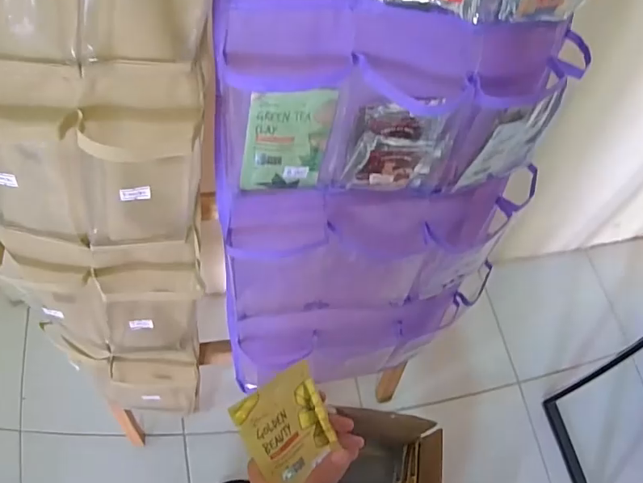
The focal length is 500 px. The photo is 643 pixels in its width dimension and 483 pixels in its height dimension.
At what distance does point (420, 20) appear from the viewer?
12.74 inches

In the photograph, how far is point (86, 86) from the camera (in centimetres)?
28.5

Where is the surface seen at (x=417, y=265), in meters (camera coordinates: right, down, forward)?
(0.099, 0.026, 0.511)

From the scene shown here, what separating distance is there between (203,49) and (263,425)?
249 millimetres

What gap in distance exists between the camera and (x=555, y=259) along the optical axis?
1069 mm

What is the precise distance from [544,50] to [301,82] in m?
0.216

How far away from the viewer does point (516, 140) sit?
0.419m

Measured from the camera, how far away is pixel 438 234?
1.630 feet

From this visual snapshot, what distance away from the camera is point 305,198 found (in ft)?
1.476

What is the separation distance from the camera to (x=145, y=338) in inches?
18.91

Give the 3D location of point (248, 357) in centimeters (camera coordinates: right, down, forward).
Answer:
(-8.7, 13.9, 58.0)

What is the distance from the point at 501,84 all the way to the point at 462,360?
63.8 cm

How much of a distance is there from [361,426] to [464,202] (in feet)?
0.999

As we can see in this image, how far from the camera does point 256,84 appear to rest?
322 millimetres

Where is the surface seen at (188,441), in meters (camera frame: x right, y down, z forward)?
(-0.219, 0.330, 0.751)

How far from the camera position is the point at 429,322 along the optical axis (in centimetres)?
63.0

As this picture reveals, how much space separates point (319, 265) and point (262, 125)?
0.558ft

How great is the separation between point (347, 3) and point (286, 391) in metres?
0.268
